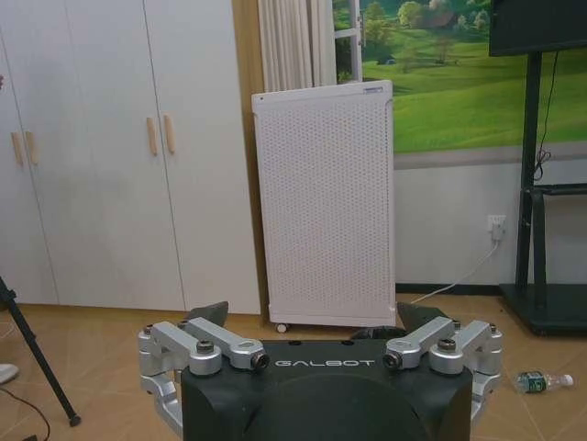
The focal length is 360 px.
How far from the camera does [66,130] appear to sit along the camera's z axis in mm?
1692

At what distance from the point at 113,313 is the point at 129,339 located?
0.34 metres

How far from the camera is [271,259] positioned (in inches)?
62.19

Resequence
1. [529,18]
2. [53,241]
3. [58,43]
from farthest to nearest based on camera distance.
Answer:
[53,241]
[58,43]
[529,18]

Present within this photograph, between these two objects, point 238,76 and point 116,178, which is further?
point 116,178

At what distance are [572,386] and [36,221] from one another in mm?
2443

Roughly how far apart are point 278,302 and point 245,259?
244mm

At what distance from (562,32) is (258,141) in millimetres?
1246

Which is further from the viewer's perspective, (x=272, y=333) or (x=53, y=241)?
(x=53, y=241)

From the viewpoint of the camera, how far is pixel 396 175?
6.149ft

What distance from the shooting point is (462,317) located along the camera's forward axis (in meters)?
1.63

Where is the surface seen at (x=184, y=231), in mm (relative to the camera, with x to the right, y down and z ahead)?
(-512, 20, 1670)

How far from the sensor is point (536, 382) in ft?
3.92

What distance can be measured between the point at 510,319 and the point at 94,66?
2199mm

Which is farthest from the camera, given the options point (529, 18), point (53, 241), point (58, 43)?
point (53, 241)

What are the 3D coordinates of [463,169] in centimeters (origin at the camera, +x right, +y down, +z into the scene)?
(84.1, -28.6, 179.3)

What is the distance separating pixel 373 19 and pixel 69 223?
5.950ft

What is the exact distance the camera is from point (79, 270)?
1866mm

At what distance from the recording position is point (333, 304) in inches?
61.48

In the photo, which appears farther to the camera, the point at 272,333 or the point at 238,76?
the point at 272,333

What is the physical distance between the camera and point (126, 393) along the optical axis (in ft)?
4.34

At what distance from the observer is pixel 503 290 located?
1748 mm

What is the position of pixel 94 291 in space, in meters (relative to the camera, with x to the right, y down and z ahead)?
(-1.053, 0.338, 1.875)
